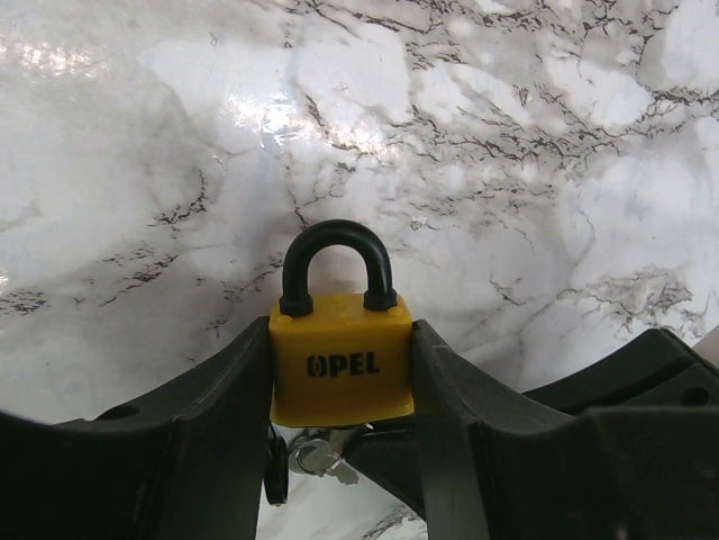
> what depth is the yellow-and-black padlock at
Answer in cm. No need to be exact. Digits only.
13
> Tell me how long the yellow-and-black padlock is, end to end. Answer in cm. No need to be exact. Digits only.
6
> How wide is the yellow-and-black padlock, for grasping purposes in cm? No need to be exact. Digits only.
4
